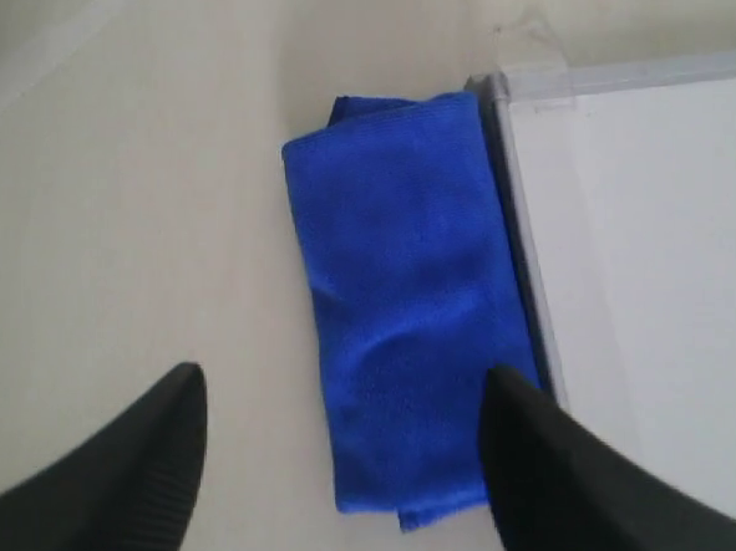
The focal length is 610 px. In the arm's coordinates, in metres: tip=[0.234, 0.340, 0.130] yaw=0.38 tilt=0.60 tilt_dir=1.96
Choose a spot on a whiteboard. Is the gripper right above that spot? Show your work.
Whiteboard: at (632, 157)
Going straight down, the gripper lands at: (347, 401)
Gap right in the image ≈ 0.126 m
Gap up in the image ≈ 0.107 m
Image right, in the arm's axes = (cos(yaw), sin(yaw)) = (cos(0.38), sin(0.38)) = (0.929, 0.371)
Image up, in the arm's axes = (-sin(yaw), cos(yaw)) = (-0.371, 0.929)
Move = gap right * image right + gap up * image up = 0.126 * (0.929, 0.371) + 0.107 * (-0.371, 0.929) = (0.077, 0.146) m
New position = tip + move = (0.234, 0.340) + (0.077, 0.146) = (0.311, 0.486) m
Length of the move = sqrt(0.077^2 + 0.146^2) = 0.165 m
Lined up (within 0.02 m)? 0.165 >= 0.02, so no
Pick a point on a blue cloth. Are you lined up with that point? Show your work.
Blue cloth: at (401, 228)
Going straight down, the gripper lands at: (347, 401)
Gap right in the image ≈ 0.020 m
Gap up in the image ≈ 0.064 m
Image right, in the arm's axes = (cos(yaw), sin(yaw)) = (cos(0.38), sin(0.38)) = (0.929, 0.371)
Image up, in the arm's axes = (-sin(yaw), cos(yaw)) = (-0.371, 0.929)
Move = gap right * image right + gap up * image up = 0.020 * (0.929, 0.371) + 0.064 * (-0.371, 0.929) = (-0.005, 0.067) m
New position = tip + move = (0.234, 0.340) + (-0.005, 0.067) = (0.229, 0.407) m
Length of the move = sqrt((-0.005)^2 + 0.067^2) = 0.067 m
Lined up (within 0.02 m)? 0.067 >= 0.02, so no
